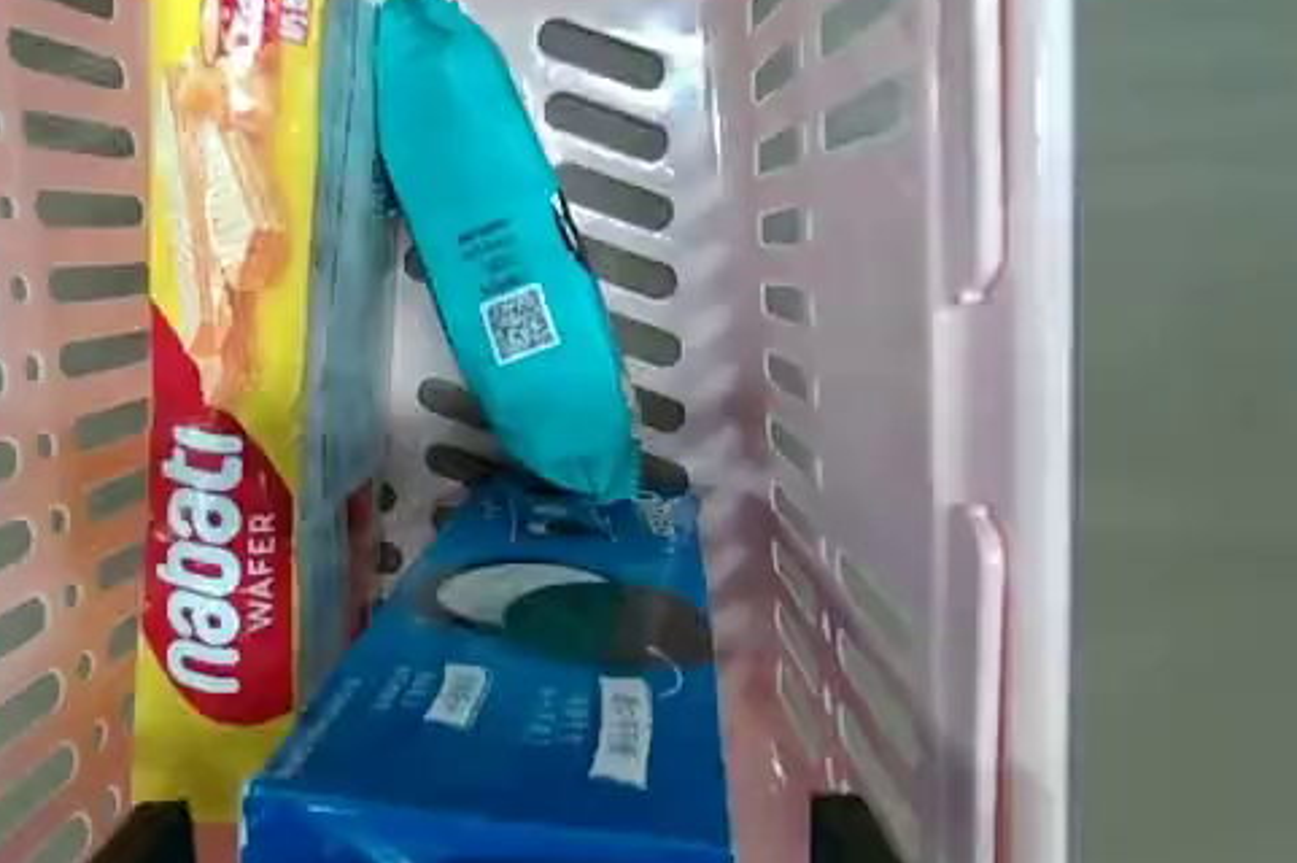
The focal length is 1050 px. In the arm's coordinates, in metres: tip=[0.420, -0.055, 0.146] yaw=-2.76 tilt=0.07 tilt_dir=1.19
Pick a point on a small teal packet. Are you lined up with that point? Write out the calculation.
Small teal packet: at (497, 298)
Where the gripper would land: (512, 804)
Offset right in the picture ≈ -0.013 m
Offset up in the picture ≈ 0.072 m
Picture right, in the arm's axes = (cos(yaw), sin(yaw)) = (cos(-2.76), sin(-2.76)) = (-0.928, -0.372)
Picture up, in the arm's axes = (-sin(yaw), cos(yaw)) = (0.372, -0.928)
Move = offset right × picture right + offset up × picture up = -0.013 × (-0.928, -0.372) + 0.072 × (0.372, -0.928) = (0.039, -0.062) m
New position = tip + move = (0.420, -0.055) + (0.039, -0.062) = (0.459, -0.117) m
Distance to move = √(0.039² + (-0.062)²) = 0.073 m
Lined up (within 0.02 m)? 0.073 ≥ 0.02, so no
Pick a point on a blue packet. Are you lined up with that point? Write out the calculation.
Blue packet: at (497, 783)
Where the gripper would land: (512, 804)
Offset right in the picture ≈ 0.000 m
Offset up in the picture ≈ 0.017 m
Picture right, in the arm's axes = (cos(yaw), sin(yaw)) = (cos(-2.76), sin(-2.76)) = (-0.928, -0.372)
Picture up, in the arm's axes = (-sin(yaw), cos(yaw)) = (0.372, -0.928)
Move = offset right × picture right + offset up × picture up = 0.000 × (-0.928, -0.372) + 0.017 × (0.372, -0.928) = (0.006, -0.016) m
New position = tip + move = (0.420, -0.055) + (0.006, -0.016) = (0.426, -0.071) m
Distance to move = √(0.006² + (-0.016)²) = 0.017 m
Lined up (within 0.02 m)? 0.017 < 0.02, so yes
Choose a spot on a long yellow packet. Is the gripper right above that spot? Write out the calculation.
Long yellow packet: at (233, 276)
Where the gripper would land: (512, 804)
Offset right in the picture ≈ -0.055 m
Offset up in the picture ≈ 0.078 m
Picture right, in the arm's axes = (cos(yaw), sin(yaw)) = (cos(-2.76), sin(-2.76)) = (-0.928, -0.372)
Picture up, in the arm's axes = (-sin(yaw), cos(yaw)) = (0.372, -0.928)
Move = offset right × picture right + offset up × picture up = -0.055 × (-0.928, -0.372) + 0.078 × (0.372, -0.928) = (0.080, -0.052) m
New position = tip + move = (0.420, -0.055) + (0.080, -0.052) = (0.500, -0.107) m
Distance to move = √(0.080² + (-0.052)²) = 0.095 m
Lined up (within 0.02 m)? 0.095 ≥ 0.02, so no
